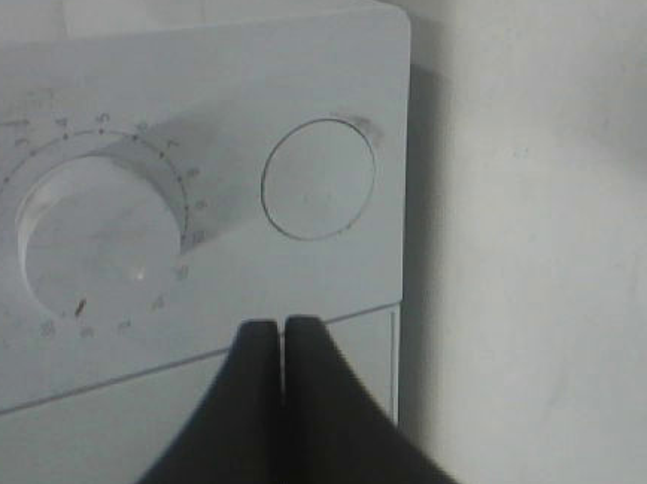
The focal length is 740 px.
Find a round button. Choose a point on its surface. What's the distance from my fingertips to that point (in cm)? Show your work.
Where the fingertips would meet: pixel (267, 372), depth ≈ 12.0 cm
Round button: pixel (319, 170), depth ≈ 20.4 cm
Forward = object depth - fingertip depth = 20.4 - 12.0 = 8.4 cm
Right of the fingertips ≈ 1.5 cm
Down from the fingertips ≈ -3.4 cm
Distance = √(forward² + right² + down²) = √(8.4² + 1.5² + (-3.4)²) = 9.2 cm
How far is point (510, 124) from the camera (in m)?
0.191
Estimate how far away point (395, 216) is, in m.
0.219
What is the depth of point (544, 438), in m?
0.188
